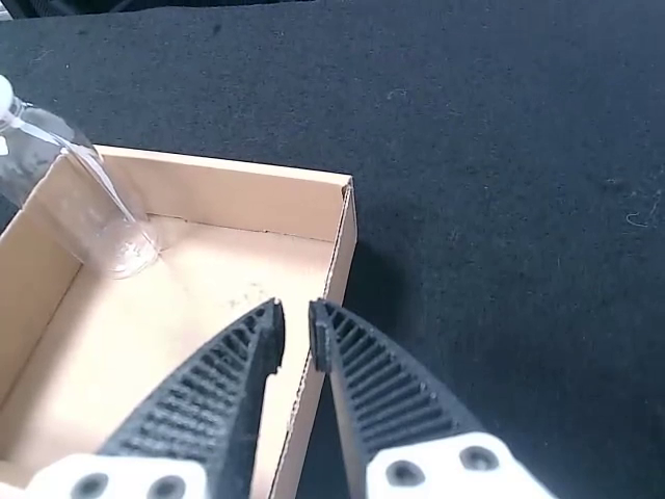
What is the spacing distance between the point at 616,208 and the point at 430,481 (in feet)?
0.691

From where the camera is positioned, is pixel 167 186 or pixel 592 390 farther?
pixel 167 186

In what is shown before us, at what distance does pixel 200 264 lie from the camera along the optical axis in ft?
0.820

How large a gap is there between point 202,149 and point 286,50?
0.098 metres

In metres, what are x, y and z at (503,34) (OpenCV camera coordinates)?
(0.115, -0.135, 0.308)

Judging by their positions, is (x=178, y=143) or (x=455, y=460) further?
(x=178, y=143)

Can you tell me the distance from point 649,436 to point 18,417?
273 millimetres

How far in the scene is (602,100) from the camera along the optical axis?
269 millimetres

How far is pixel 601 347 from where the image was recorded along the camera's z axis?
20.2 centimetres

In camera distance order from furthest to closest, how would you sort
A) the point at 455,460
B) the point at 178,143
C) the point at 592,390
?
the point at 178,143 → the point at 592,390 → the point at 455,460

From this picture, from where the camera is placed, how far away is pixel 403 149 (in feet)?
0.890

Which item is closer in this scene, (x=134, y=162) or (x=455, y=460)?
(x=455, y=460)

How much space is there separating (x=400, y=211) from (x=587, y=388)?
0.381 ft

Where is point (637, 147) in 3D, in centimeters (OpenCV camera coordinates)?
(16.5, -5.1, 25.0)

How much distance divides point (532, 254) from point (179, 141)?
21.6 centimetres

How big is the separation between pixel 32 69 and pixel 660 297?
0.432 m

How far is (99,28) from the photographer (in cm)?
37.5

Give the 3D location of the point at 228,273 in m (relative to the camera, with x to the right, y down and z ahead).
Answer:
(-0.051, 0.016, 0.245)

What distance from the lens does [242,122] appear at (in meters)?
0.300

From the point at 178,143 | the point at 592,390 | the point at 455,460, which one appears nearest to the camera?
the point at 455,460

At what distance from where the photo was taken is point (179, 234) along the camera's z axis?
0.261 metres

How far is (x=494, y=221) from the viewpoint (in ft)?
0.785

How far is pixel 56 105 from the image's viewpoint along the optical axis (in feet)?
1.097
